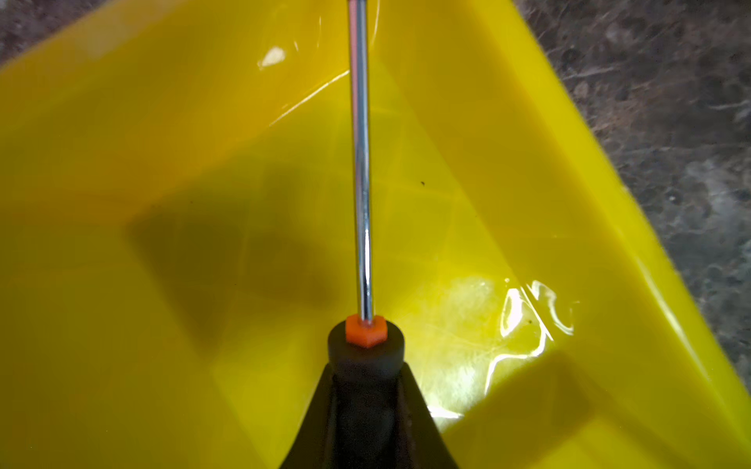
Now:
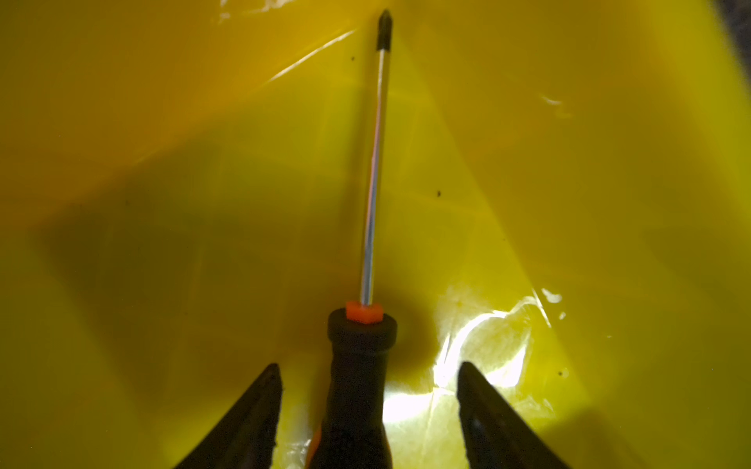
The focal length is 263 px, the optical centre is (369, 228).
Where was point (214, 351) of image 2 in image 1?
[256, 314]
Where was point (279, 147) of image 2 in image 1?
[301, 155]
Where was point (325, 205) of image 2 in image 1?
[337, 197]
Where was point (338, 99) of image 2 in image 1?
[344, 118]
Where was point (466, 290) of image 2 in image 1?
[450, 258]
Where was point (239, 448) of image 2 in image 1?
on the gripper
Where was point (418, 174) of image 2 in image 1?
[406, 169]
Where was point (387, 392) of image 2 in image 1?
hidden
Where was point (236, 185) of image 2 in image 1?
[269, 185]
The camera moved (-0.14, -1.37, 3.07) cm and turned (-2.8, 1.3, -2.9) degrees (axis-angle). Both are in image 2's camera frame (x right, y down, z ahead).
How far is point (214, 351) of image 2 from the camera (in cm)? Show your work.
Same point in image 1: (256, 314)
Lens distortion: small
Without the rotation = (256, 314) rotated by (2.8, -1.3, 2.9) degrees = (247, 295)
Parallax in y = 295 - 351 = -56 px
Pixels from centre = 295 - 228 = 67 px
Depth = (focal length · move down - pixels from centre · move ahead) / parallax = (263 · (-1.37) - 67 · 3.07) / (-56) = (-360.31 - 205.69) / (-56) = -566 / (-56) = 10.1 cm
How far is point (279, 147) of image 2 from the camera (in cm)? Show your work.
Same point in image 1: (301, 155)
Lens distortion: small
Without the rotation = (301, 155) rotated by (2.8, -1.3, 2.9) degrees = (298, 137)
Parallax in x = 298 - 279 = 19 px
Pixels from centre = 298 - 369 = -71 px
Depth = (focal length · move right - pixels from centre · move ahead) / parallax = (263 · (-0.14) - (-71) · 3.07) / 19 = (-36.82 - (-217.97)) / 19 = 181.15 / 19 = 9.5 cm
